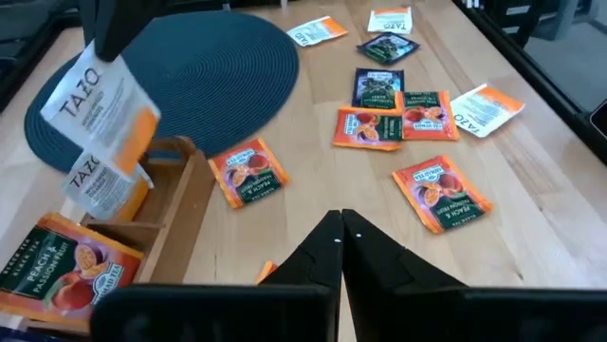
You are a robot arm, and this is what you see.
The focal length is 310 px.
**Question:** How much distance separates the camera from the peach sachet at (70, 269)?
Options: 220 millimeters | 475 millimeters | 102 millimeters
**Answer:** 220 millimeters

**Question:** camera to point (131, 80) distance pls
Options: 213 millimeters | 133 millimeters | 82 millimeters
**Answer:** 213 millimeters

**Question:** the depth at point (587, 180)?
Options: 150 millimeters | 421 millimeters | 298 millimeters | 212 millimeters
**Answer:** 298 millimeters

